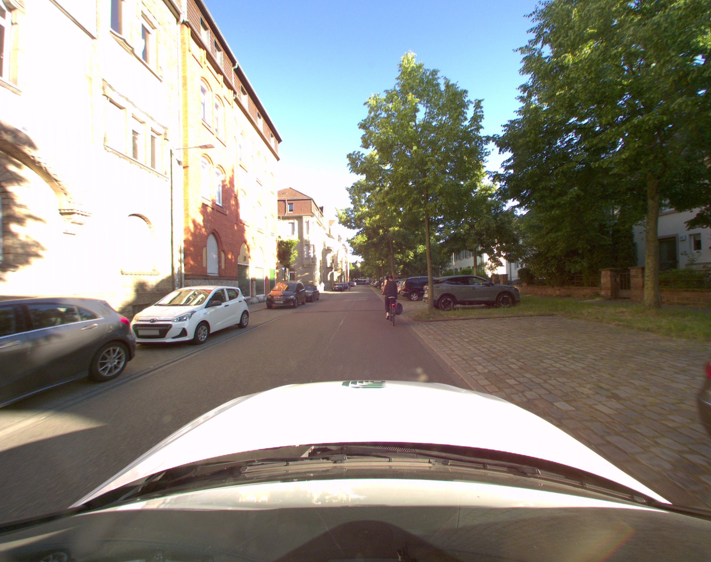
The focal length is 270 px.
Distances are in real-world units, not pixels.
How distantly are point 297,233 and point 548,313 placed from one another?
122 feet

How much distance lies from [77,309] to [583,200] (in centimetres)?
1416

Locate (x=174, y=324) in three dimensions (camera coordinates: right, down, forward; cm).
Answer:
(-437, 103, 652)

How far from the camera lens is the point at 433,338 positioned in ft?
21.4

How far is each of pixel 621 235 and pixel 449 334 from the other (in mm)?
13204

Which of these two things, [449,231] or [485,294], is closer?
[485,294]

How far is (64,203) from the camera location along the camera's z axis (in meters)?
7.11

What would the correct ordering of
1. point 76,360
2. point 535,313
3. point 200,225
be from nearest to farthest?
point 76,360 → point 535,313 → point 200,225

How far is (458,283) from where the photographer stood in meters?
12.3

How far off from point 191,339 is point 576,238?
1376 cm

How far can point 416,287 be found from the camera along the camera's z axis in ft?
64.0

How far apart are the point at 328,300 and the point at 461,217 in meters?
15.4

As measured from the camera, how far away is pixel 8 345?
3253 mm

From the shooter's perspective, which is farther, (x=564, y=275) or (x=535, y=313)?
(x=564, y=275)

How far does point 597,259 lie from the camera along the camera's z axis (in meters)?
13.8

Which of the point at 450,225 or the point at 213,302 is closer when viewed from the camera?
the point at 213,302

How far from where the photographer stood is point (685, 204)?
29.8 feet

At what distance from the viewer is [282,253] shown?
29.8m

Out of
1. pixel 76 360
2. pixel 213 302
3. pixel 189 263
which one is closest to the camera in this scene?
pixel 76 360

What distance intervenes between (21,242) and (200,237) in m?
6.49

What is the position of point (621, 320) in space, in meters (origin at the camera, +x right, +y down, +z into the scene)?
(7.27, 1.07, 7.18)

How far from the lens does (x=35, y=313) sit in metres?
3.58

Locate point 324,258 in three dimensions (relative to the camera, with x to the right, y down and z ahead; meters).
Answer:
(-6.13, -4.26, 51.45)
